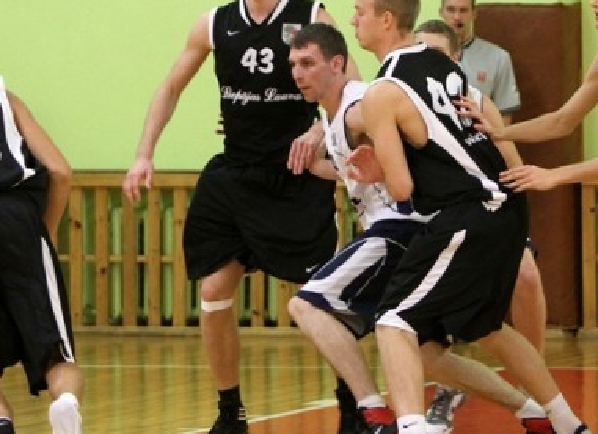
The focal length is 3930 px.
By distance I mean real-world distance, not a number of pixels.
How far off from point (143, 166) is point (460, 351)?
7.67m

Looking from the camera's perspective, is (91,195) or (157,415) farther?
(91,195)

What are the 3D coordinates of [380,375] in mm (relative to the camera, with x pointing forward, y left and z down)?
(20338, -423, 821)

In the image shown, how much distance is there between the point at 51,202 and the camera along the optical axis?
44.8 ft

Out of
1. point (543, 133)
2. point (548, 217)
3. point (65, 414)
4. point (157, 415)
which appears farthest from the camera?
point (548, 217)

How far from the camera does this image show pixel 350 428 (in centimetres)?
1517

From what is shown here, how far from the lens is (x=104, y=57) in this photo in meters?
26.1

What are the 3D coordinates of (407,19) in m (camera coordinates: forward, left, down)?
(13.88, -0.38, -0.70)

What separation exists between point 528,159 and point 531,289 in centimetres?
795

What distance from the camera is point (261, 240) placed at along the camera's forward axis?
15.5 meters

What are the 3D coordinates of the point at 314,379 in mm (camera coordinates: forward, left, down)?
(20419, -82, 848)

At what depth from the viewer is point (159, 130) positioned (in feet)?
52.3

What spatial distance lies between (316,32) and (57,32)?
11903 millimetres

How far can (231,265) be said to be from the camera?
15780 mm

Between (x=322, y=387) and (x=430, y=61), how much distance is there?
631 cm

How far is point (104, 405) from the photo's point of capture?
18723 mm

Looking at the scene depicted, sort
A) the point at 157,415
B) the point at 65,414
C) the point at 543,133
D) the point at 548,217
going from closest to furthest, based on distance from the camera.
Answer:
the point at 65,414 < the point at 543,133 < the point at 157,415 < the point at 548,217

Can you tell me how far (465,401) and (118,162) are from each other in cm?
855

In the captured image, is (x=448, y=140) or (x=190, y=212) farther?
(x=190, y=212)

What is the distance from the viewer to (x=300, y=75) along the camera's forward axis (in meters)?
14.3

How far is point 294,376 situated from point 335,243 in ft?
16.9

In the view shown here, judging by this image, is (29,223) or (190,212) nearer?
(29,223)

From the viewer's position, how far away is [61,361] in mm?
13099
